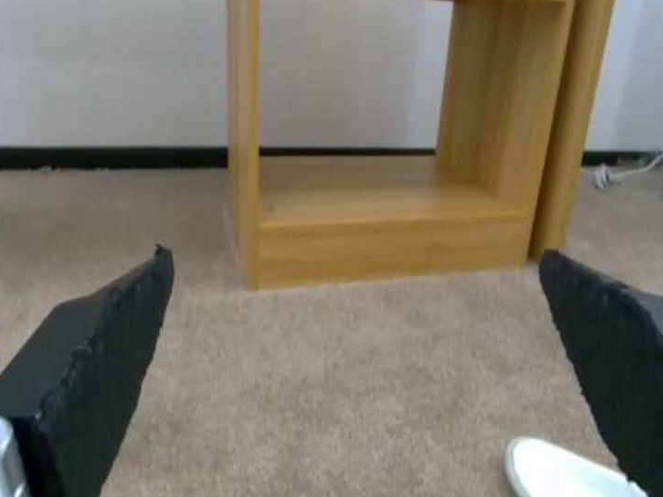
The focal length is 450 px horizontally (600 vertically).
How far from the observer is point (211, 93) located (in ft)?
4.47

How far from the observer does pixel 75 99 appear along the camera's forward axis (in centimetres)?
125.6

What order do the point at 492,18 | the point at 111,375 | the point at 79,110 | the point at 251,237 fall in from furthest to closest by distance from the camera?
the point at 79,110 → the point at 492,18 → the point at 251,237 → the point at 111,375

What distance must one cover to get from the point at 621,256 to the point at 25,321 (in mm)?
1217

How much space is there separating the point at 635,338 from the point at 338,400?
522 mm

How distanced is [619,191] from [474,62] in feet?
2.49

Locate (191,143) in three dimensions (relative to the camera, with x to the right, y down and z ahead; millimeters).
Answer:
(-429, -241, 1382)

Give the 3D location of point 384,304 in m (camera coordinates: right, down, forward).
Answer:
(0.094, 0.076, 0.804)

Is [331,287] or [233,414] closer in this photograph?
[233,414]

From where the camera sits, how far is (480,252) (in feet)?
3.10

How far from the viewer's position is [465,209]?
0.95 metres

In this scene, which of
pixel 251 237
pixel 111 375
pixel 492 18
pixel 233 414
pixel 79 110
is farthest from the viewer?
pixel 79 110

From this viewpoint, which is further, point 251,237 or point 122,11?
point 122,11

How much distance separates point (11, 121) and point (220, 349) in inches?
38.78

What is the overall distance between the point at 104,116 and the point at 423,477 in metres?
1.19

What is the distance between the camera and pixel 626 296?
0.316 feet

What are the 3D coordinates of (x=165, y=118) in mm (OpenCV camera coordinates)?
(-495, -290, 1344)

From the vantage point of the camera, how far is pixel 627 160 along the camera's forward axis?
6.251 feet

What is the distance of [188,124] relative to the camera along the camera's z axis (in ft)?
4.48

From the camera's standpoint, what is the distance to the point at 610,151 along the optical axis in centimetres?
186.8

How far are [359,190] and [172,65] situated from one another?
0.69 metres

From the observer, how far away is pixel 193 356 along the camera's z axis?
2.107 ft

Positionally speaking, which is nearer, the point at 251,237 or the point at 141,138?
the point at 251,237
